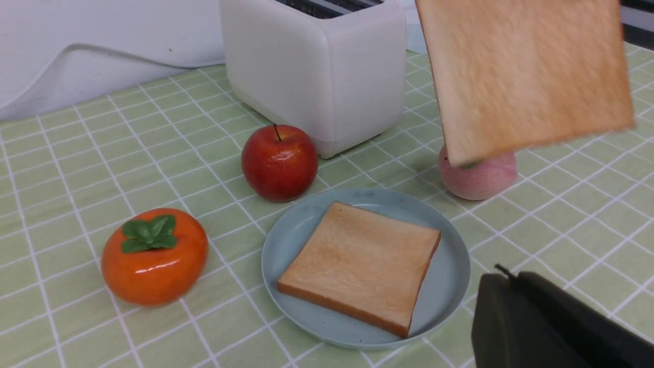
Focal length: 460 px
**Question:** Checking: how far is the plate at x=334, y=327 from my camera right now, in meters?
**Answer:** 0.371m

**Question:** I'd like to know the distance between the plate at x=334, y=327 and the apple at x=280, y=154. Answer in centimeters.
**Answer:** 17.3cm

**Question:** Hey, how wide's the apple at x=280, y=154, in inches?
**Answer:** 3.1in

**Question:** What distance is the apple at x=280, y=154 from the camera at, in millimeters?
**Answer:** 448mm

